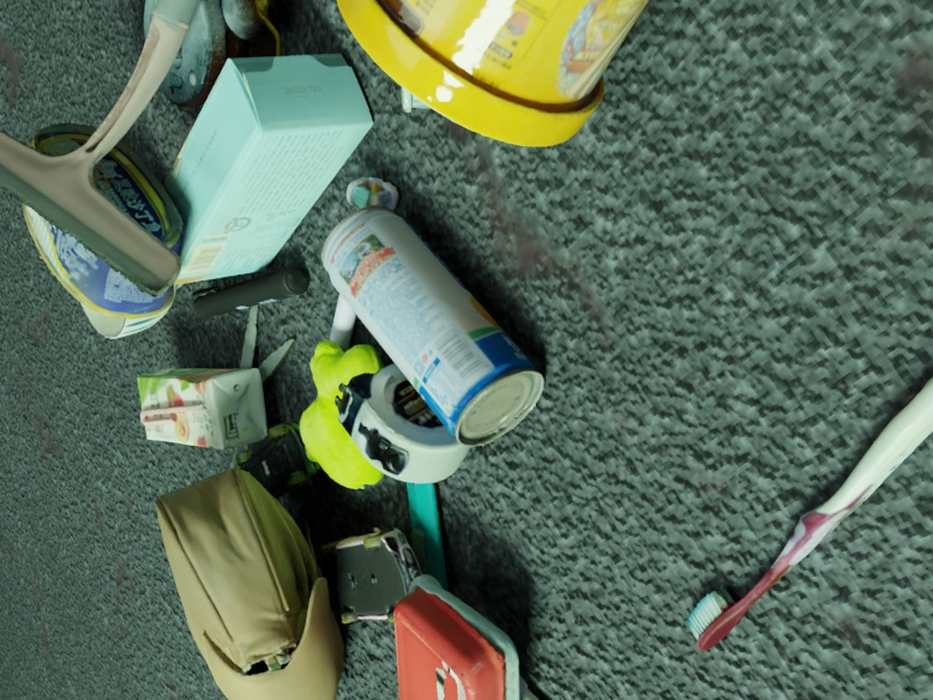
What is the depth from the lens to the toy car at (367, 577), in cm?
68.1
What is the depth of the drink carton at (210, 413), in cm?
80.5
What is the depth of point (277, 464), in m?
0.738
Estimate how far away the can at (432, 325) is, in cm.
57.0
